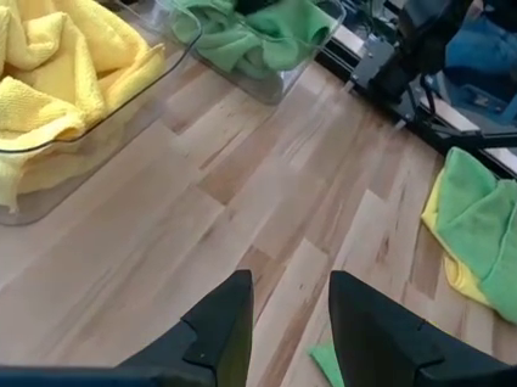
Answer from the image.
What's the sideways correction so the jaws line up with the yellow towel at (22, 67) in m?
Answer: Left by 0.183 metres
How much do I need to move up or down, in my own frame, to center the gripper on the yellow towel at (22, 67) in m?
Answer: Up by 0.064 metres
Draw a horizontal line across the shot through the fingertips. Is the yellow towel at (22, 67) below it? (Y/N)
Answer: N
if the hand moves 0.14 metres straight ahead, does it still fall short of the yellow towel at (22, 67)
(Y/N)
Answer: Y
